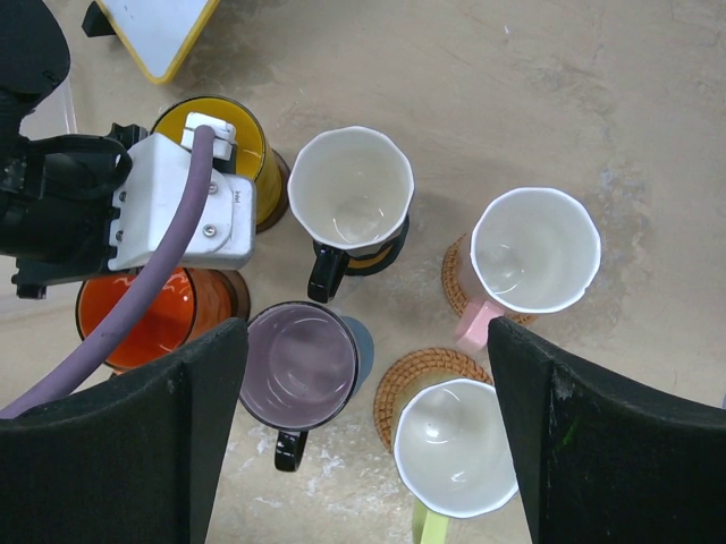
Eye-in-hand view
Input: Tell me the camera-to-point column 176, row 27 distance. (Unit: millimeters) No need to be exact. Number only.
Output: 377
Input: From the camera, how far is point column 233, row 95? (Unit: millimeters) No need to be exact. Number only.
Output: 427
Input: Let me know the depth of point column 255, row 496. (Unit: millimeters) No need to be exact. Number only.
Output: 384
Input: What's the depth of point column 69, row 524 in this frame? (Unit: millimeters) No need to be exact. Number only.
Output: 66
